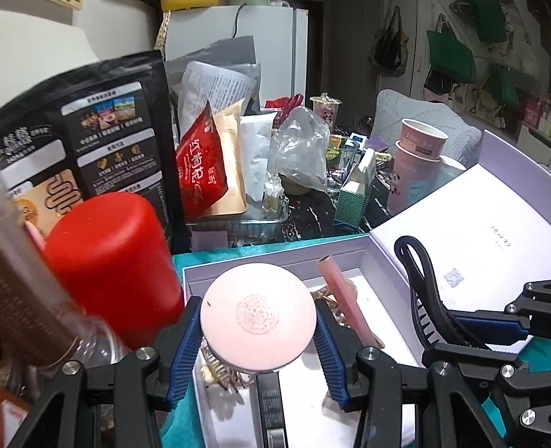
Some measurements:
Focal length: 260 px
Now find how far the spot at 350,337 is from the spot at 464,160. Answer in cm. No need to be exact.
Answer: 60 cm.
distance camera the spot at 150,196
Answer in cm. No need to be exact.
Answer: 25 cm.
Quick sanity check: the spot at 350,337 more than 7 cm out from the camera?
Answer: Yes.
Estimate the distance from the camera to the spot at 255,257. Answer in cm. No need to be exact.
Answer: 27 cm.
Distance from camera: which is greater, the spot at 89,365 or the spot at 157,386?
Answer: The spot at 89,365.
